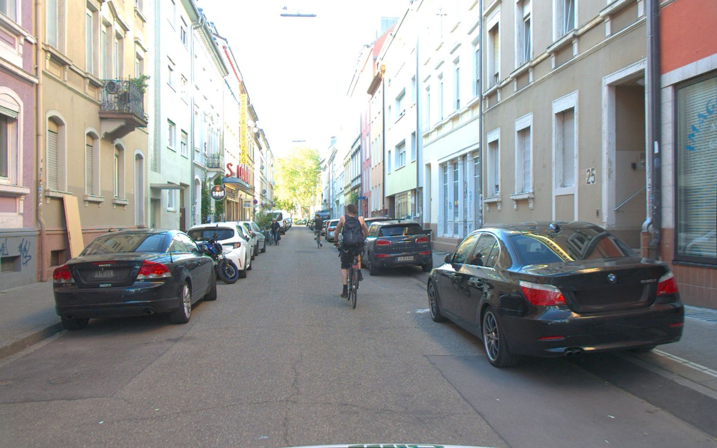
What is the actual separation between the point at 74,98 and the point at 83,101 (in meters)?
0.94

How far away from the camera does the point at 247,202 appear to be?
2545 inches

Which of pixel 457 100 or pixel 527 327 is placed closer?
pixel 527 327

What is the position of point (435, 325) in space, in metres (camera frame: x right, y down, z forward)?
(1.05, 1.48, 8.90)

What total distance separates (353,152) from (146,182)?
4534cm

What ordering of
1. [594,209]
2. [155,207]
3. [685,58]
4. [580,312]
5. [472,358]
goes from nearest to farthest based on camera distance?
[580,312], [472,358], [685,58], [594,209], [155,207]

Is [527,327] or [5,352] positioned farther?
[5,352]

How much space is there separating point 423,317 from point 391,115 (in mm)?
30719

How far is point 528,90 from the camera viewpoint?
52.2 feet

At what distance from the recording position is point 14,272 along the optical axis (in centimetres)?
1258

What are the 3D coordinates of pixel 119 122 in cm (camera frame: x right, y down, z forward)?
(-735, -279, 1809)

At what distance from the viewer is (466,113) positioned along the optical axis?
2213 centimetres

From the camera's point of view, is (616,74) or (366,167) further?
(366,167)

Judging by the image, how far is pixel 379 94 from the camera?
1733 inches

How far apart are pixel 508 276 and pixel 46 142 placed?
12.0 m

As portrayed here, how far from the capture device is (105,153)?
18.4m

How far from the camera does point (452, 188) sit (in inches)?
970

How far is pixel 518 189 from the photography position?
16.8 meters

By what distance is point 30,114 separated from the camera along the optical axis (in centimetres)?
1317

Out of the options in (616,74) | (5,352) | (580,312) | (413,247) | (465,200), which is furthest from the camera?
(465,200)

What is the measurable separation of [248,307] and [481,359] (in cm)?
526

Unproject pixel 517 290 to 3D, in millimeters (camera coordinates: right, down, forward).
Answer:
(1511, 656, 5945)

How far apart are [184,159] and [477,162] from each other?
53.8 feet
